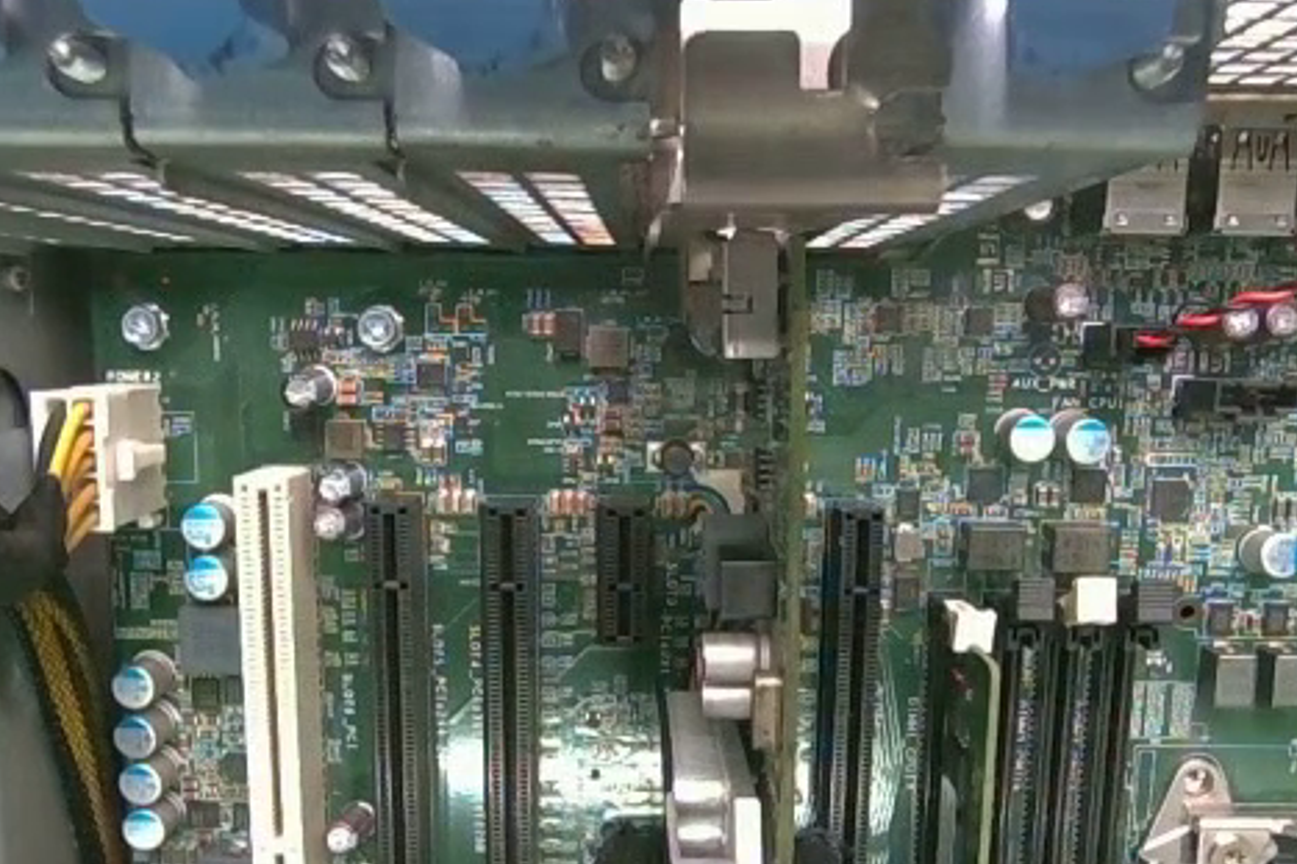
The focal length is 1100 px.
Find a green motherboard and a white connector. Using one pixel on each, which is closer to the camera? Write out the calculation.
Green motherboard: at (1201, 768), depth ≈ 20.5 cm
White connector: at (126, 409), depth ≈ 18.1 cm
Depths: 18.1 < 20.5
Closer to the camera: white connector
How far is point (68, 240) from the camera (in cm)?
15.9
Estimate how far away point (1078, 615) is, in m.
0.182
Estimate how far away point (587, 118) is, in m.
0.085
